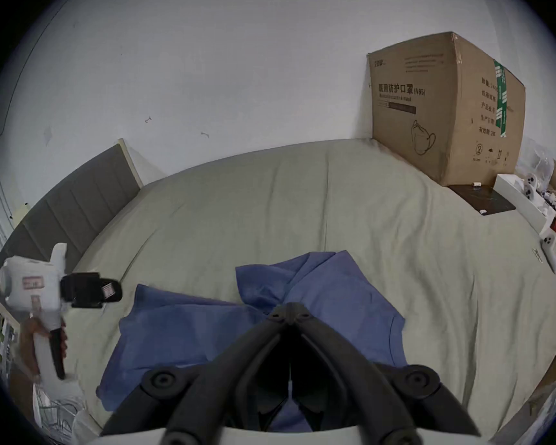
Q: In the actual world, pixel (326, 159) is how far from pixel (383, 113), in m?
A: about 0.437 m
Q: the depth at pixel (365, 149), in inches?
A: about 27.9 in
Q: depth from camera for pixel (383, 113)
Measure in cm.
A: about 68.9 cm
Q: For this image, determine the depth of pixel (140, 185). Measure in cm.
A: about 103.1 cm
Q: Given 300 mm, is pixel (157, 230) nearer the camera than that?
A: no
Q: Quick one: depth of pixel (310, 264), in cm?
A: about 28.2 cm
